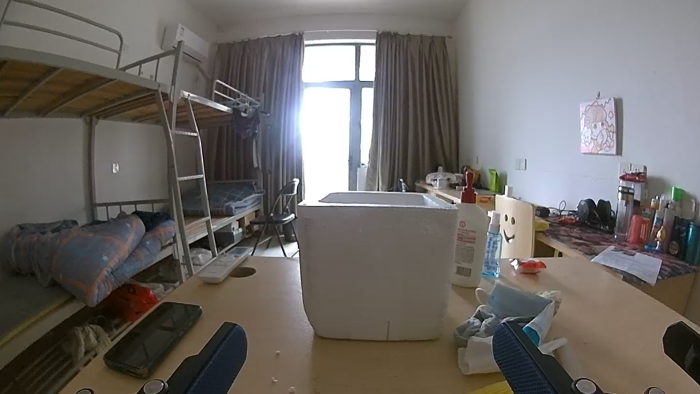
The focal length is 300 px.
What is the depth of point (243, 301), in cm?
42.3
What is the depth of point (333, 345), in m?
0.33
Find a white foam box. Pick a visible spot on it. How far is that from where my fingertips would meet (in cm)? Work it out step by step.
Where the fingertips would meet: at (368, 315), depth: about 13.1 cm
White foam box: at (376, 254), depth: about 30.9 cm
Forward = object depth - fingertip depth = 30.9 - 13.1 = 17.8 cm
Right of the fingertips: about 0.8 cm
Down from the fingertips: about -1.7 cm
Straight-line distance = sqrt(forward^2 + right^2 + down^2) = sqrt(17.8^2 + 0.8^2 + (-1.7)^2) = 17.9 cm
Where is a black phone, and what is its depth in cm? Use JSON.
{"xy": [154, 337], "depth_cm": 27.9}
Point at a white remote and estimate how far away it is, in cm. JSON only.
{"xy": [218, 270], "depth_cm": 49.7}
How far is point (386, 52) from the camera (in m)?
3.27
